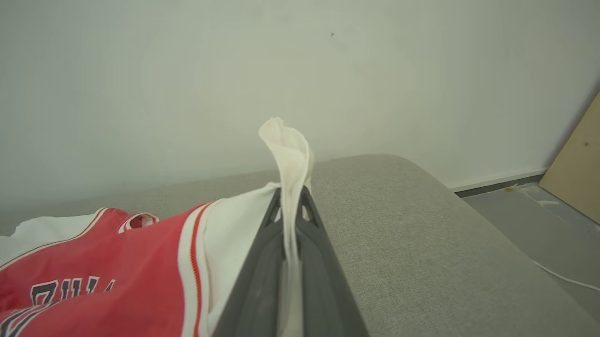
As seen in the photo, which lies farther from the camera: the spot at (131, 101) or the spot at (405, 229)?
The spot at (131, 101)
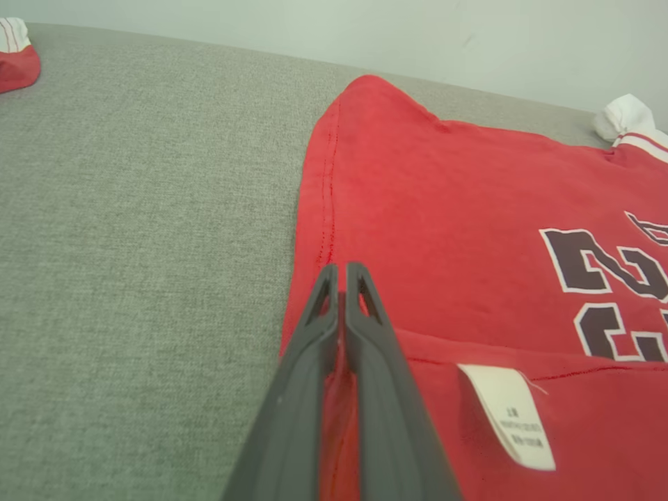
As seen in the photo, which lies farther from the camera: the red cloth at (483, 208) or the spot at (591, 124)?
The spot at (591, 124)
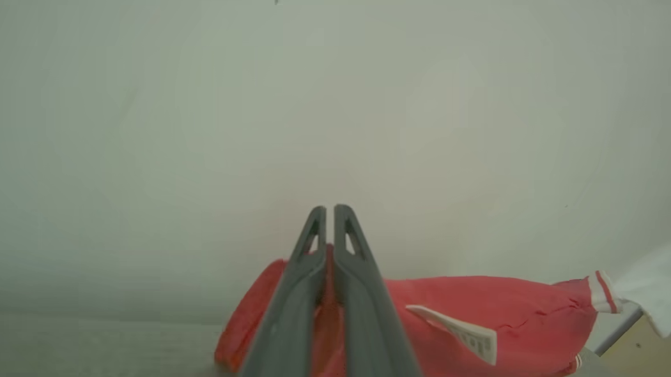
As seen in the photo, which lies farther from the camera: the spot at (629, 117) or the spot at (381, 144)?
The spot at (629, 117)
